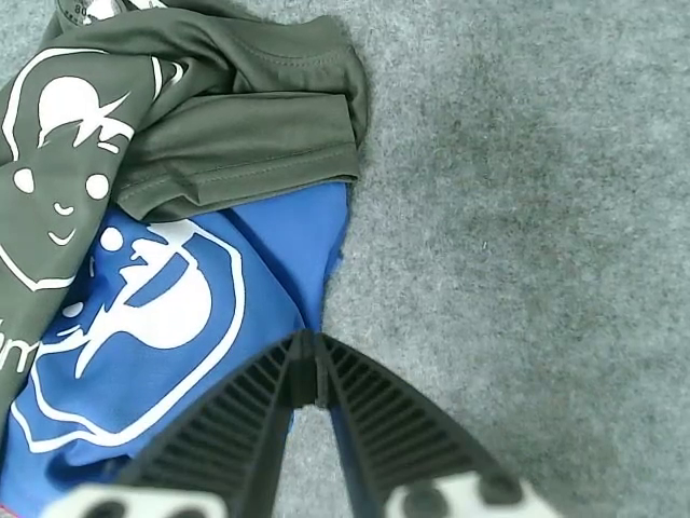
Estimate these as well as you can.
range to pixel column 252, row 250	9 inches.
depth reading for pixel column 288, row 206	9 inches.
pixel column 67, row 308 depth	9 inches.
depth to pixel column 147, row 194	9 inches.
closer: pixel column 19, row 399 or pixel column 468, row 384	Pixel column 19, row 399.
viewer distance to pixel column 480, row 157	10 inches.
